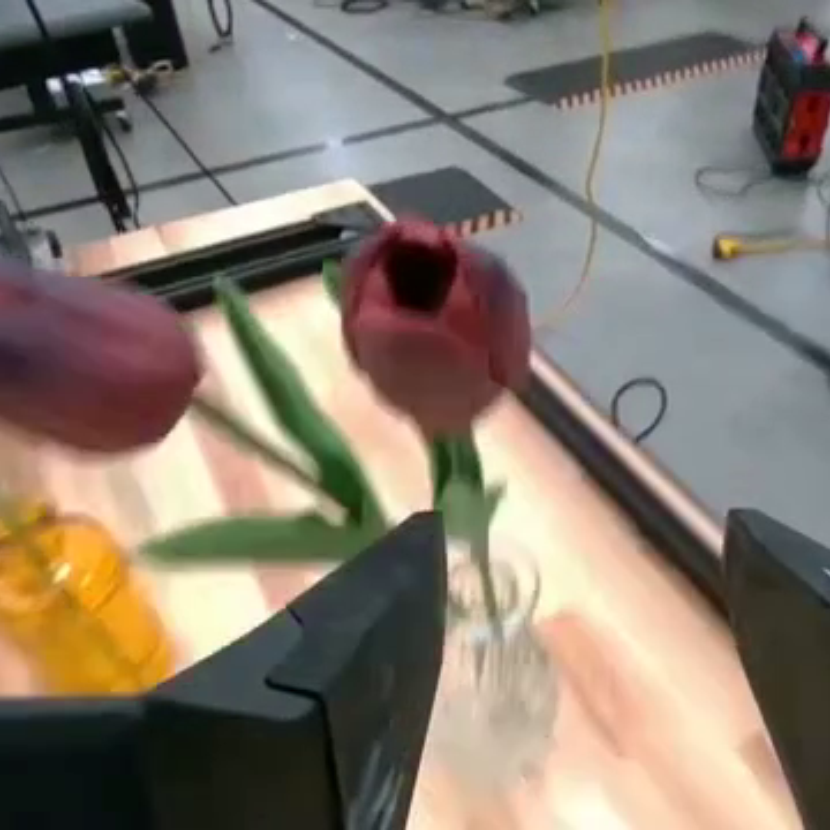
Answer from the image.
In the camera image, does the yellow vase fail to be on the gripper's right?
Yes.
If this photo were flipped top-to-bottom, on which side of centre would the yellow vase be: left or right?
Left.
